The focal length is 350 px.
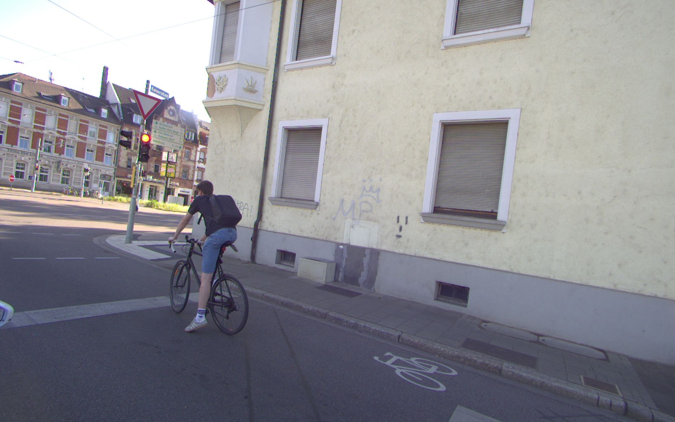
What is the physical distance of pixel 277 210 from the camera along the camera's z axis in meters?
8.80

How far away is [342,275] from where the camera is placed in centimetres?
764

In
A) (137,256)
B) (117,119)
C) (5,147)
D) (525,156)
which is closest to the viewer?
(525,156)

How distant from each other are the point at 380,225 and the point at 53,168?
57460 millimetres

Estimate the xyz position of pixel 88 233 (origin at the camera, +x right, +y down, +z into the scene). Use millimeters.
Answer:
(-8295, 411, 11479)

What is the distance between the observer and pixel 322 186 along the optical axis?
8120mm

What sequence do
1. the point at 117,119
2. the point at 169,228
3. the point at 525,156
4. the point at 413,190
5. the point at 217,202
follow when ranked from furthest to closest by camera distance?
1. the point at 117,119
2. the point at 169,228
3. the point at 413,190
4. the point at 525,156
5. the point at 217,202

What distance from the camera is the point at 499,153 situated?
6333 mm

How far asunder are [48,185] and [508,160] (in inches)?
2343

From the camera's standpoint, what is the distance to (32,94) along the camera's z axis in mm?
46008

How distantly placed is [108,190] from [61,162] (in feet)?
23.4

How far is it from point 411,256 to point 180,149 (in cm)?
827

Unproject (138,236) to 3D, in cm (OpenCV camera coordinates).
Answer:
(-684, 54, 1182)

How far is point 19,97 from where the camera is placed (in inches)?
1723

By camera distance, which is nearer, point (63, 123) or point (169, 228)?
point (169, 228)

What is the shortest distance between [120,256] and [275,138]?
15.4ft

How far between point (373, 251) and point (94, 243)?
25.6ft

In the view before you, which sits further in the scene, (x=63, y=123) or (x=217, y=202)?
(x=63, y=123)

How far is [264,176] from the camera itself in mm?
8947

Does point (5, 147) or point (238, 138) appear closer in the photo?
point (238, 138)

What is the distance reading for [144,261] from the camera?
8.09 meters

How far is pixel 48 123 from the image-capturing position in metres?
46.9

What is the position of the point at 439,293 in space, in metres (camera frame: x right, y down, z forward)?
(1.94, 1.35, 6.70)
